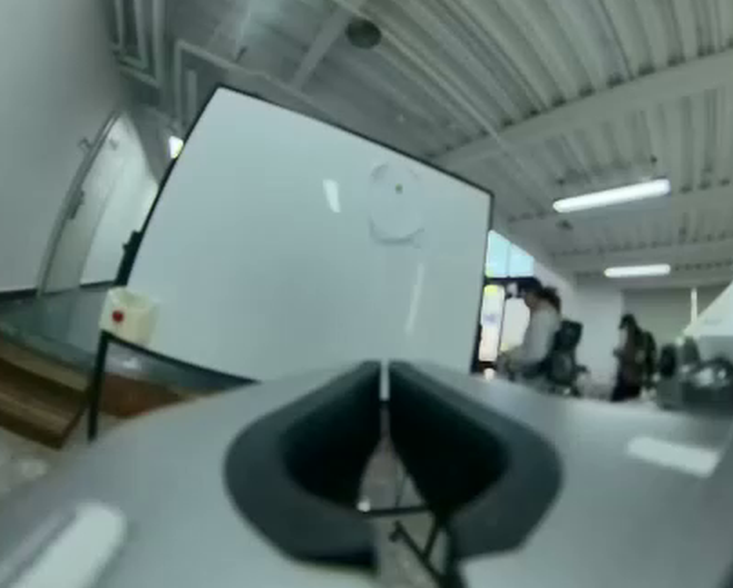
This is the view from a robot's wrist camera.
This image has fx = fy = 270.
i need the depth for the whiteboard near x=309, y=271
Don't use digits.

eighty-five centimetres

Determine whether pixel x=394, y=97 or pixel x=294, y=17 is closer to the camera.

pixel x=294, y=17

Is pixel x=289, y=31 or is pixel x=169, y=98 the farther one from the camera?

pixel x=169, y=98

For pixel x=184, y=247 and pixel x=432, y=176, whose distance to the camera is larger?

pixel x=432, y=176

What's the camera depth reading for pixel x=541, y=153? Don't use digits.

two hundred fourteen centimetres

Estimate how far the whiteboard near x=309, y=271 lies from pixel x=394, y=97 in the physical scene. Don't use digits.

two hundred one centimetres

